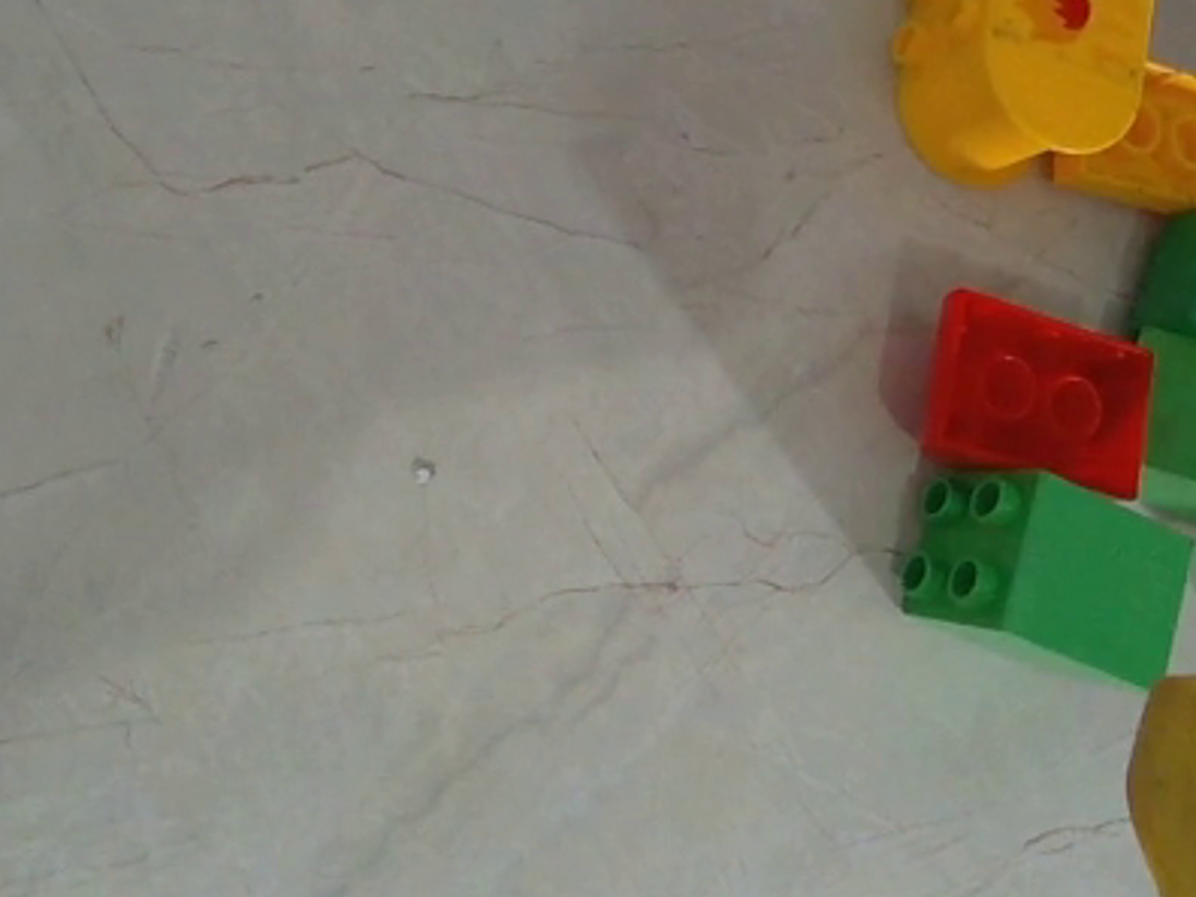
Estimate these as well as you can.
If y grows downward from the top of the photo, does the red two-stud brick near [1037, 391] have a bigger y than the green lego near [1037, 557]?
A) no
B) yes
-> A
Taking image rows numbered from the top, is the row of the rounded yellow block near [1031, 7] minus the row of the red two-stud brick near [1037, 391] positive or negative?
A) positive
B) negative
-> B
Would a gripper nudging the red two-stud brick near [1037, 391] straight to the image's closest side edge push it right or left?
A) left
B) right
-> B
